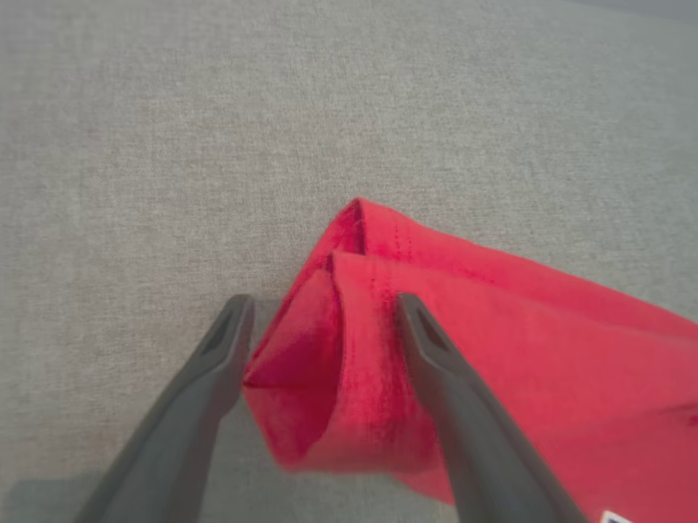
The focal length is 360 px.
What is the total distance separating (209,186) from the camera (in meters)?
0.131

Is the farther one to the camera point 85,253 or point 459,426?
point 85,253

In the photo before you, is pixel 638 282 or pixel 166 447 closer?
pixel 166 447

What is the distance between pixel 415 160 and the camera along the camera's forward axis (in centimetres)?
15.6

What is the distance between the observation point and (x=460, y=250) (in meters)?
0.136

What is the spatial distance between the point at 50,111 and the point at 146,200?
0.051m

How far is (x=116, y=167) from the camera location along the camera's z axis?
0.124 metres

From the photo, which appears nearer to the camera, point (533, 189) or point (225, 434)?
point (225, 434)

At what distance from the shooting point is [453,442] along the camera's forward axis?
0.218 feet

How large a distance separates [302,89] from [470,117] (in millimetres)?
79

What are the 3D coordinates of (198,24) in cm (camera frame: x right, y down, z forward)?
(-6.5, -10.3, 15.3)

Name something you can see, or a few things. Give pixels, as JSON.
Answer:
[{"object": "folded red hem", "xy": [332, 349]}]

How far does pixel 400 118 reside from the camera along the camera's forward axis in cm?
16.1

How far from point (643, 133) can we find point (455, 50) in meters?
0.116

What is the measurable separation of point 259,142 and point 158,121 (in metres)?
0.039

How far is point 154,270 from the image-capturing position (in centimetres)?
11.8

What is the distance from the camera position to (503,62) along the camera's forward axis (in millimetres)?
190

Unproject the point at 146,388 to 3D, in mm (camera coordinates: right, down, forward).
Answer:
(-64, 41, 108)
